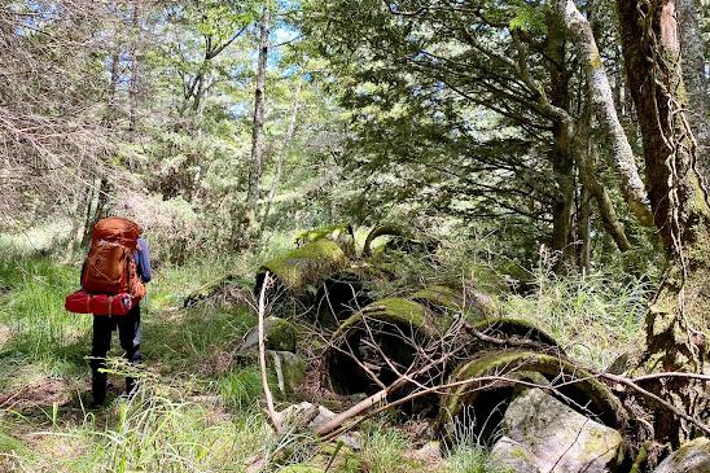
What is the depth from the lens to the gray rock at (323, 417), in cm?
373.1
